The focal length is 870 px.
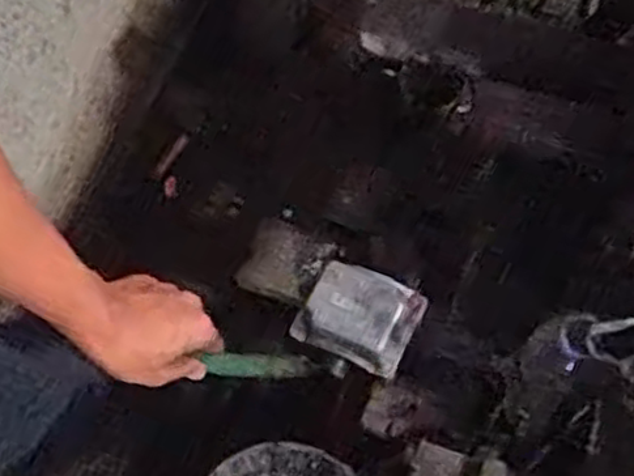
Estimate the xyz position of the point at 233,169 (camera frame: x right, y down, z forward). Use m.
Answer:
(-0.148, -0.122, 1.539)

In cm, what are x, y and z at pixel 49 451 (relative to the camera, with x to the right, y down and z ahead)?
(-37.0, 29.6, 119.4)

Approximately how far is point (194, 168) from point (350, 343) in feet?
3.10

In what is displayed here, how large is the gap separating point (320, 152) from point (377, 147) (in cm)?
10.2

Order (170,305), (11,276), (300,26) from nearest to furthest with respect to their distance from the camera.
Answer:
1. (11,276)
2. (170,305)
3. (300,26)

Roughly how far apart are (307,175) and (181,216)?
23.3 centimetres

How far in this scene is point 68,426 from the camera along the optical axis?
3.989 feet

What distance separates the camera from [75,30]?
4.200ft

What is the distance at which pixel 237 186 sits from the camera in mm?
1527

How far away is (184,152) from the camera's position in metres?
1.53

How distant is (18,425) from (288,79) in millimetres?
928

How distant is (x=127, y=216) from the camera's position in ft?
4.90

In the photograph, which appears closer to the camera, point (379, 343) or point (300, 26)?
point (379, 343)

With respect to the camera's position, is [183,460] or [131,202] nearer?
[183,460]

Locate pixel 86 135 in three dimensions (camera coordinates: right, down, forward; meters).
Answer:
(-0.371, -0.165, 1.393)

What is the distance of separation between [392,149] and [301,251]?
15.38 inches

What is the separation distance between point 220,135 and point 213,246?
0.669 ft

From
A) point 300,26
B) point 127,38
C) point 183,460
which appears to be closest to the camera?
point 183,460

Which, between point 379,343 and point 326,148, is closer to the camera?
point 379,343

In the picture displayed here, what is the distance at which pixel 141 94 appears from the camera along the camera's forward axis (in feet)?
4.96

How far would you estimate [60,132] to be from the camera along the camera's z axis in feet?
4.28

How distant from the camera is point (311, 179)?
1.53 meters

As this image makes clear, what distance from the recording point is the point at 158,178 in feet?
4.96
